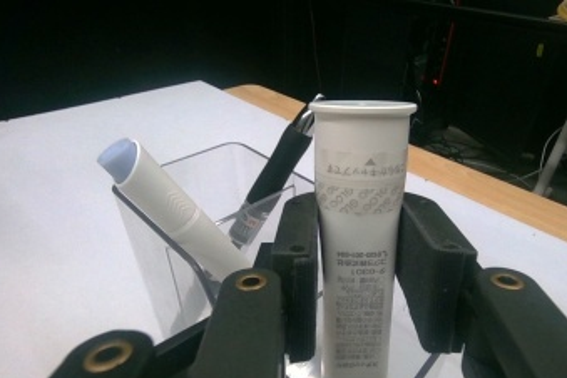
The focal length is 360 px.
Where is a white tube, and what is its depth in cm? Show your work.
Location: (146, 183)
Edges: (159, 225), (189, 197)
Size in the image = sqrt((189 - 159)^2 + (225 - 197)^2) = 41 px
Real size ≈ 1.2 cm
Distance from the camera = focal length * real size / size in the image = 360 * 1.2 / 41 = 10.5 cm
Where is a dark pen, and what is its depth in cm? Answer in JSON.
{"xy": [296, 139], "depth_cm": 14.3}
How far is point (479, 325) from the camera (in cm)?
6.8
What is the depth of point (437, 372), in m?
0.109
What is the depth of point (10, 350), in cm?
18.8
